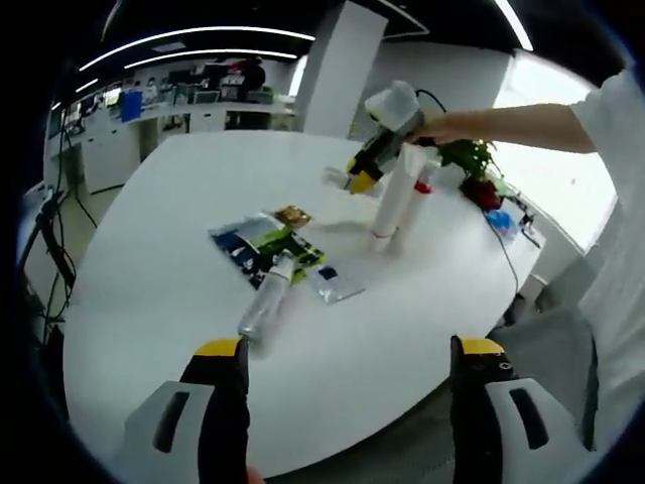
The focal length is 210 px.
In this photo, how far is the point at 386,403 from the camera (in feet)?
0.571

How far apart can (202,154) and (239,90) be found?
3463 millimetres

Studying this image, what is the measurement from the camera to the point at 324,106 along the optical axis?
230.7 cm

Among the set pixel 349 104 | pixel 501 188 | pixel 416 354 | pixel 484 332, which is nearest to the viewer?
pixel 416 354

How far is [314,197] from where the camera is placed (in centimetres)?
46.4

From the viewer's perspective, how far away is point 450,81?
5.903 feet

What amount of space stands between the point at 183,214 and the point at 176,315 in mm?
210

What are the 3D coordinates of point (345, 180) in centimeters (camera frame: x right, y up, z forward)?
(0.4, 11.3, 34.7)

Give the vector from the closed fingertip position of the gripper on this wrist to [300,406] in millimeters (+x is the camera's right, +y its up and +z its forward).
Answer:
(-36, -96, 31)

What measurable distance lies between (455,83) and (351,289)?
2923 millimetres

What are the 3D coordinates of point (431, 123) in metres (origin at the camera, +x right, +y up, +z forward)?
(0.141, 0.198, 0.276)

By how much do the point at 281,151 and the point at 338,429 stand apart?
30.23 inches

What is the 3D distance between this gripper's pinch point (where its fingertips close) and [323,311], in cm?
12.9

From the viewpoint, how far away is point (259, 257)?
0.281 m

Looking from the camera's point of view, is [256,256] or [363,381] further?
[256,256]

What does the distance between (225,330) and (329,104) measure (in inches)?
113.54

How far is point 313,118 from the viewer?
2.384m

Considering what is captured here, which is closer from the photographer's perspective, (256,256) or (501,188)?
(256,256)

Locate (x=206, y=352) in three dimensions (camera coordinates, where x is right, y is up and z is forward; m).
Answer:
(-0.067, -0.051, 0.080)

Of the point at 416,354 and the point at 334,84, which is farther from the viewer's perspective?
the point at 334,84

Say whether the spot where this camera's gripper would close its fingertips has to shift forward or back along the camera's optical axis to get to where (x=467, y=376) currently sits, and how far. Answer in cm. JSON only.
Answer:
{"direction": "back", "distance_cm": 5.2}

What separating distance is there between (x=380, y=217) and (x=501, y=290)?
344 millimetres

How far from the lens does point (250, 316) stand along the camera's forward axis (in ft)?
0.607

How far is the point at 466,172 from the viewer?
88.8 cm

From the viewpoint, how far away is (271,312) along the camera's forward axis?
200 millimetres

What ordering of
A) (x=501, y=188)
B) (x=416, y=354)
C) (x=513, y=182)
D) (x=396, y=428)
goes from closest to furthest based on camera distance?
(x=396, y=428) → (x=416, y=354) → (x=501, y=188) → (x=513, y=182)

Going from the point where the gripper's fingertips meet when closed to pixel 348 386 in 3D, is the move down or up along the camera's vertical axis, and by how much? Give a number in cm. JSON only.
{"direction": "down", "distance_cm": 8.8}
